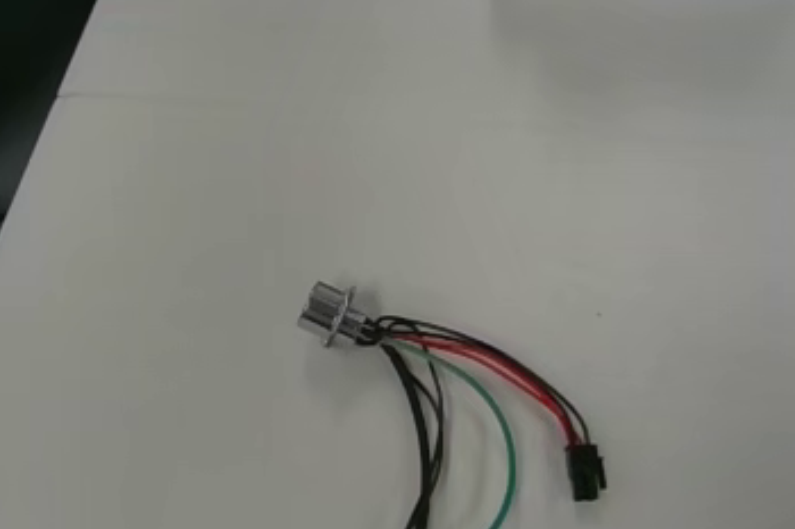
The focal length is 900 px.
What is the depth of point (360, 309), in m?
0.48
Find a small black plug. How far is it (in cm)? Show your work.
Position in the image: (584, 471)
Endpoints: (582, 444), (590, 501)
Size in the image = √((590 − 582)² + (501 − 444)²) = 58 px
Physical size ≈ 2.6 cm
Distance from the camera = focal length × physical size ÷ size in the image = 900 × 2.6 ÷ 58 = 40.3 cm
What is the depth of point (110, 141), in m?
0.56
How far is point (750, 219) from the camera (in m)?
0.48
